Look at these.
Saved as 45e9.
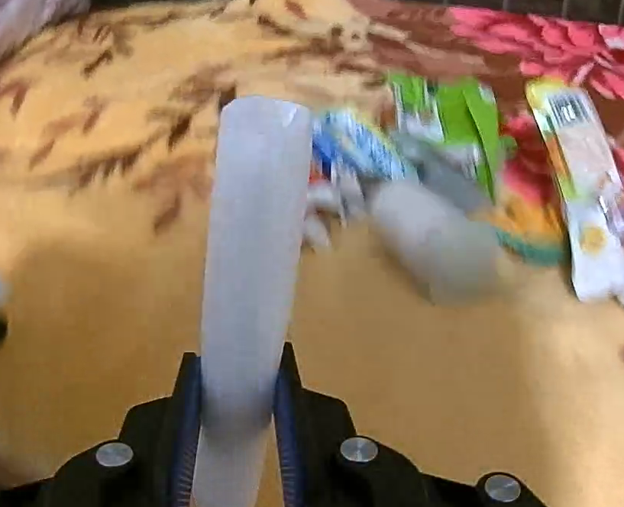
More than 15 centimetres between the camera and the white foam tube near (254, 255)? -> Nope
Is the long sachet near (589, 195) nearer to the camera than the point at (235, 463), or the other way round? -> The point at (235, 463)
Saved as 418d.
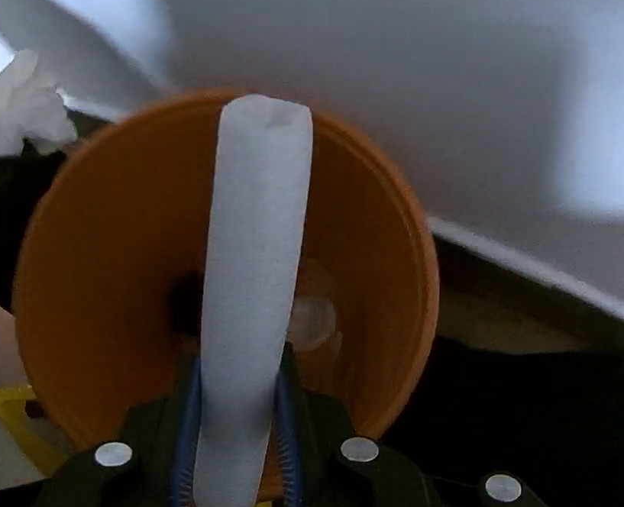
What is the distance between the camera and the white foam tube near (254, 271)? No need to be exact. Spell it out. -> Ten centimetres
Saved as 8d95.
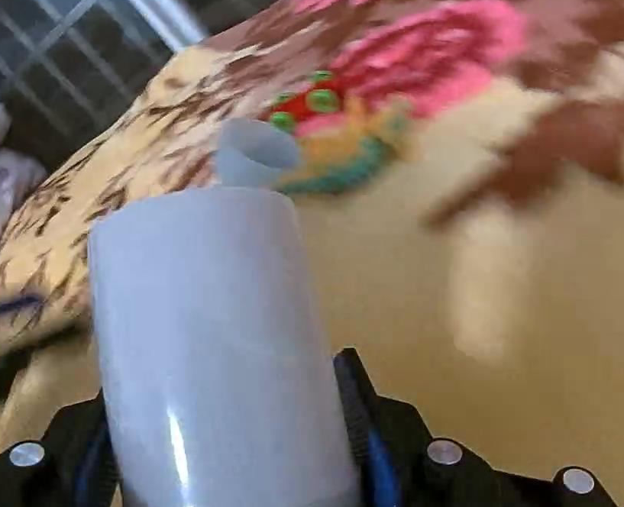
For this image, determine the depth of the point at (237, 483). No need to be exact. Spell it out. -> Seven centimetres
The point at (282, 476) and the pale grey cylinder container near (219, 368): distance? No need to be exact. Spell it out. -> Two centimetres
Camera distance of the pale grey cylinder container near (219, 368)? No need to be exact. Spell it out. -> Seven centimetres
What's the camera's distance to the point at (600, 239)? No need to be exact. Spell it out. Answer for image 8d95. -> Fourteen centimetres
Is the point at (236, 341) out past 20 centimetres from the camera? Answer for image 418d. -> Nope
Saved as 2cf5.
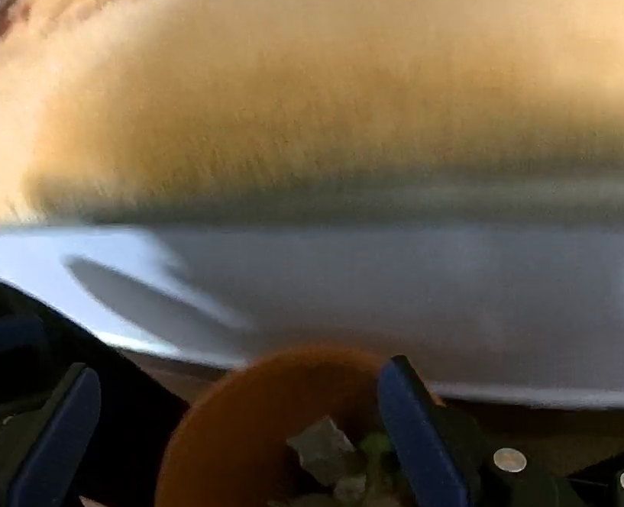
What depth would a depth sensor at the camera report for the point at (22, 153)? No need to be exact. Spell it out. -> Twenty-three centimetres
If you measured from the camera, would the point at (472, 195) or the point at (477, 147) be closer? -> The point at (477, 147)
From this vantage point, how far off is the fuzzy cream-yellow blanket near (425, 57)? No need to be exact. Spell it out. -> Thirteen centimetres
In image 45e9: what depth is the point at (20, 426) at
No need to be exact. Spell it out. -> Nineteen centimetres
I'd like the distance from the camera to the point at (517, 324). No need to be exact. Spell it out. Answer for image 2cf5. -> Thirty-one centimetres
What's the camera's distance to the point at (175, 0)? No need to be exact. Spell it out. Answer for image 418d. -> Twenty-four centimetres
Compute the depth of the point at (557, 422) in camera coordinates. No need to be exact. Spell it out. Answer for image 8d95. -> Twelve centimetres
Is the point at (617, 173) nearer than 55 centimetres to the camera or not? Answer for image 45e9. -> Yep
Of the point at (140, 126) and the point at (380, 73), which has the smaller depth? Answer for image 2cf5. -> The point at (380, 73)
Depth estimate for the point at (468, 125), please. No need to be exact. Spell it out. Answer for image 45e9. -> Twenty-four centimetres
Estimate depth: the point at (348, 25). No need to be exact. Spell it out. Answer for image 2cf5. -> Fifteen centimetres
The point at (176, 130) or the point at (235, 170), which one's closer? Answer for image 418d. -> The point at (235, 170)
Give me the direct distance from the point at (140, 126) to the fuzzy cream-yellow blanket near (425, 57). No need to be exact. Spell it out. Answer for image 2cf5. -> Twelve centimetres
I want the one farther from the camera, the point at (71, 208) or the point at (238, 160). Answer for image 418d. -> The point at (71, 208)
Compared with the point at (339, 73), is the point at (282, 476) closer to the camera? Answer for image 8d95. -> Yep
